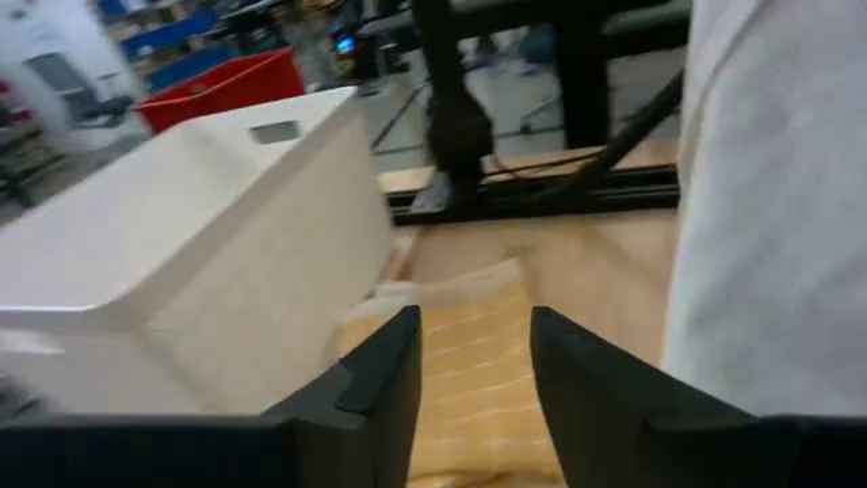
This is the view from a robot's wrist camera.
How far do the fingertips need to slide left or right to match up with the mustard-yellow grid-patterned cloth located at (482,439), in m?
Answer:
Looks like 0.024 meters to the right.
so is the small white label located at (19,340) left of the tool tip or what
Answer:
yes
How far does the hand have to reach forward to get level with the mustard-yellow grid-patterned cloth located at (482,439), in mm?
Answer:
167 millimeters ahead.
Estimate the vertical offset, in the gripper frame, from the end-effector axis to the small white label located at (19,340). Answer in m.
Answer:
You'd move 0.120 meters down.
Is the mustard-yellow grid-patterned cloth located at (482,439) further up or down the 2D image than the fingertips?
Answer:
The mustard-yellow grid-patterned cloth located at (482,439) is further down in the 2D image.
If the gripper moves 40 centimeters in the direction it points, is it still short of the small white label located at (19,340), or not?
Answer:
no
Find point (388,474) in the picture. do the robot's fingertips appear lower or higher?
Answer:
The robot's fingertips are higher in the picture.
